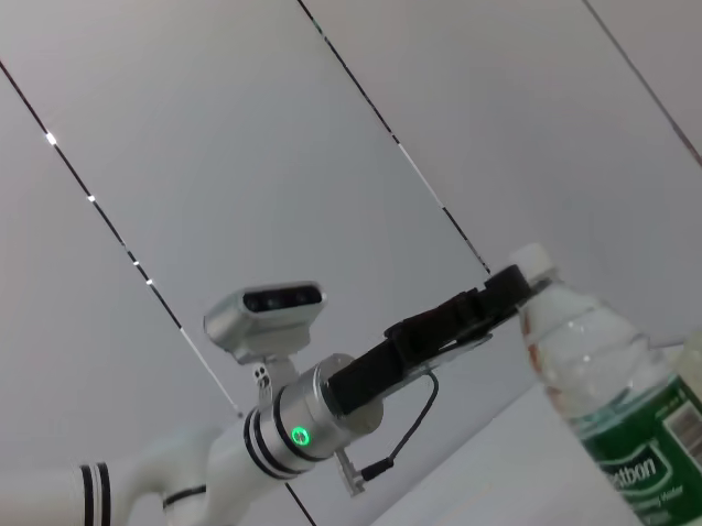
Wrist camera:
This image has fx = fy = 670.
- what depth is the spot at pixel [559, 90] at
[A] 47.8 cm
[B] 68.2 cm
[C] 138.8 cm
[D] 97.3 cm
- B
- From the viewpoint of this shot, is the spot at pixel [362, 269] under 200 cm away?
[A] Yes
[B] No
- A
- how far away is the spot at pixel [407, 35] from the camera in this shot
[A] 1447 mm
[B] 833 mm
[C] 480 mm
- B
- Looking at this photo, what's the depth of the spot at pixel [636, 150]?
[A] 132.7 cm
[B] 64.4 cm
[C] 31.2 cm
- B
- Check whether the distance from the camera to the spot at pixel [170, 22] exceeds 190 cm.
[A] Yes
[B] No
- B
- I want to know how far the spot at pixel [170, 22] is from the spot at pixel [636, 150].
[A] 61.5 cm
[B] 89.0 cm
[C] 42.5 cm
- A
